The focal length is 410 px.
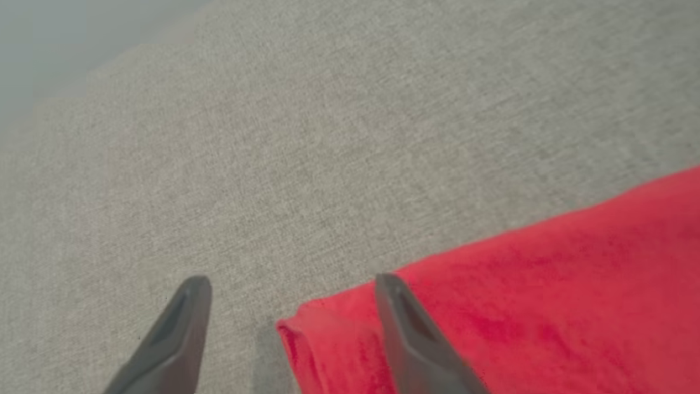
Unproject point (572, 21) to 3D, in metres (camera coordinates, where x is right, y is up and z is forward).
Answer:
(0.078, 0.062, 0.162)

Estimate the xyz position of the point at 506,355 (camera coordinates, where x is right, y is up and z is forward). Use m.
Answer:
(0.040, -0.041, 0.106)

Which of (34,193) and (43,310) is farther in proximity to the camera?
(34,193)

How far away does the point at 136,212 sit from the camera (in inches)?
6.51

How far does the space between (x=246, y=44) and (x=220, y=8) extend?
5.0cm

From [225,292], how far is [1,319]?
0.112 m

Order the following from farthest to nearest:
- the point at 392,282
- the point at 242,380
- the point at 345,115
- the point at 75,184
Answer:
the point at 75,184
the point at 345,115
the point at 242,380
the point at 392,282

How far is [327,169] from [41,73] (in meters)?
0.498

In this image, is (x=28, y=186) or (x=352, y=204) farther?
(x=28, y=186)

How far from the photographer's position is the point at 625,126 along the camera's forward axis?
13.5cm

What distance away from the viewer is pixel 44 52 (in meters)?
0.455

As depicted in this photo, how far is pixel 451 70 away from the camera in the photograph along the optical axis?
16.3cm

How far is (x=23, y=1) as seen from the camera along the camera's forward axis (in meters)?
0.414

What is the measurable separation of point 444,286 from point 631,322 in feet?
0.146

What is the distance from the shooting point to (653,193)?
117mm

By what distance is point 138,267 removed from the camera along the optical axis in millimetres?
149

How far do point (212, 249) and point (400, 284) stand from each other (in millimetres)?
80

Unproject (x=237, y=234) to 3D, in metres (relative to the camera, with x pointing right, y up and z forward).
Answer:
(-0.041, -0.013, 0.146)

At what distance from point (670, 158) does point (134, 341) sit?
0.580 ft

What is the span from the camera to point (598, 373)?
0.099 metres

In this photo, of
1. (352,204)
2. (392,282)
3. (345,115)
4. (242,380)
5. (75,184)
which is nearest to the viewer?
(392,282)

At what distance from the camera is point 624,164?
128 mm

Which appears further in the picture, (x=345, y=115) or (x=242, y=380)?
(x=345, y=115)
